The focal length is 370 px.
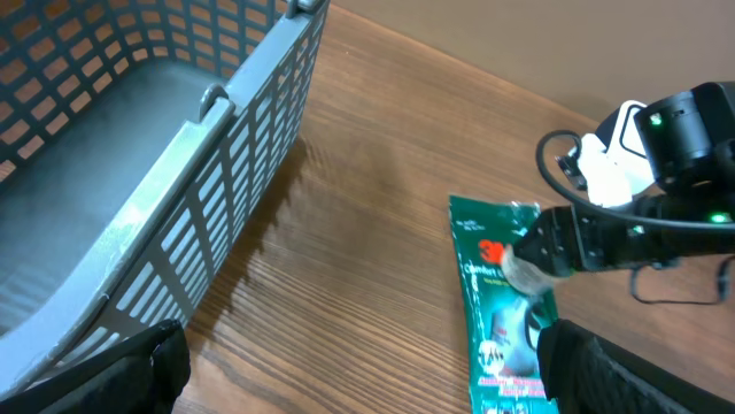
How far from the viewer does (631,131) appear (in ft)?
1.892

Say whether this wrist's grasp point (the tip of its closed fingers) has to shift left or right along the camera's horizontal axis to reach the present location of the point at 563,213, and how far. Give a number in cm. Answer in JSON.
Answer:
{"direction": "right", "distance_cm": 19.3}

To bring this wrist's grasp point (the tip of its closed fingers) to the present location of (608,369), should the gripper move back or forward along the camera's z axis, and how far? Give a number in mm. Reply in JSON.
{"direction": "back", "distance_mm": 22}

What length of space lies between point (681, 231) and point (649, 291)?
0.311 m

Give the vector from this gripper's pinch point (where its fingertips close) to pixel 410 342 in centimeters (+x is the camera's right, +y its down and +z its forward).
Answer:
(4.7, 11.8, 32.5)

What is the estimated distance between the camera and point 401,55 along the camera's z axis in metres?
0.664

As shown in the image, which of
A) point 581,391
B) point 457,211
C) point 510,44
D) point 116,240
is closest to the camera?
point 581,391

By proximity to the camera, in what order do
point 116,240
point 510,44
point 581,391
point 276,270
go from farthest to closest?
1. point 510,44
2. point 276,270
3. point 116,240
4. point 581,391

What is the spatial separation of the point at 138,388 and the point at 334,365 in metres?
0.339

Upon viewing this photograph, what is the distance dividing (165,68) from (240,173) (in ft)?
1.088

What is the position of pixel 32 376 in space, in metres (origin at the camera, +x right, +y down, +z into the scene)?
(-0.124, 0.062, 0.137)

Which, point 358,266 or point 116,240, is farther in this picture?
point 358,266

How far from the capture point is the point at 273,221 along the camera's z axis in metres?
0.456

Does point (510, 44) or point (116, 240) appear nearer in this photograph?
point (116, 240)

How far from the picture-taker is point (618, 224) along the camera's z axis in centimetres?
33.0

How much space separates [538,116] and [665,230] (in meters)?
0.418

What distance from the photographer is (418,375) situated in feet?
1.327

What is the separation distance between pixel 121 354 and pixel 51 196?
443 mm

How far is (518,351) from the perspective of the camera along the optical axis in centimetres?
42.0

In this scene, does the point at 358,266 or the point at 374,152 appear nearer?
the point at 358,266

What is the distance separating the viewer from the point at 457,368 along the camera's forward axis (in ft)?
1.366

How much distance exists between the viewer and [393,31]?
69.3 centimetres

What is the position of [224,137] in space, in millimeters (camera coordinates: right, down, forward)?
(-84, -41, 215)

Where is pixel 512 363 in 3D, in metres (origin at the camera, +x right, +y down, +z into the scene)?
(0.159, 0.173, 0.411)

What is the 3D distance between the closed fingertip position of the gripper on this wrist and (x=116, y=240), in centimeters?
13.2

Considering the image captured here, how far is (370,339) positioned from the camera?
0.412 m

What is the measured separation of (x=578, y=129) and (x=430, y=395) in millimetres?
537
